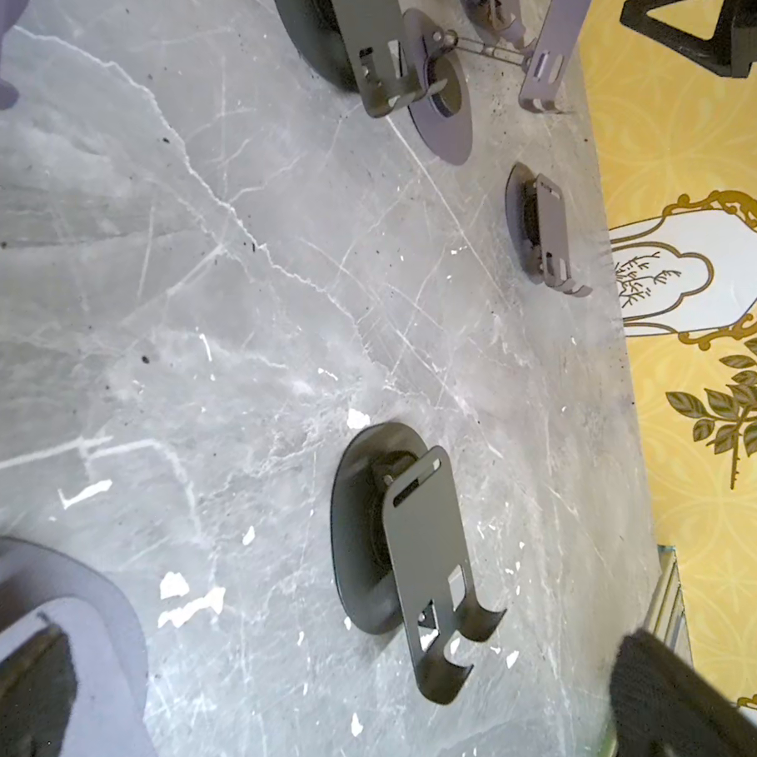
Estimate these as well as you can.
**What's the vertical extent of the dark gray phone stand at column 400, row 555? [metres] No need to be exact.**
around 0.02 metres

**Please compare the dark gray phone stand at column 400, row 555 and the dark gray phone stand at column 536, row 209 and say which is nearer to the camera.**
the dark gray phone stand at column 400, row 555

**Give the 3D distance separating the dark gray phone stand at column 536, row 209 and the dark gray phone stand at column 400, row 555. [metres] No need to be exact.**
around 0.28 metres

